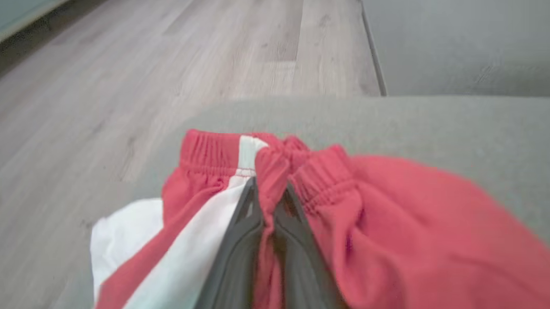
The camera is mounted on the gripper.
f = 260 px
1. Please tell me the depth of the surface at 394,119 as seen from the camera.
22.9 cm, roughly.
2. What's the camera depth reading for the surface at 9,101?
The depth is 109.7 cm.
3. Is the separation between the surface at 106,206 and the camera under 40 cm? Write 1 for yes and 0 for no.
0
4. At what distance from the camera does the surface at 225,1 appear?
The camera is 160.9 cm from the surface at 225,1.
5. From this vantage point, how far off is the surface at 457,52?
Maybe 39.8 cm.
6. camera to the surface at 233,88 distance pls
Estimated at 96.5 cm.
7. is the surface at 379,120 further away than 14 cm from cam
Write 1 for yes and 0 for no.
1
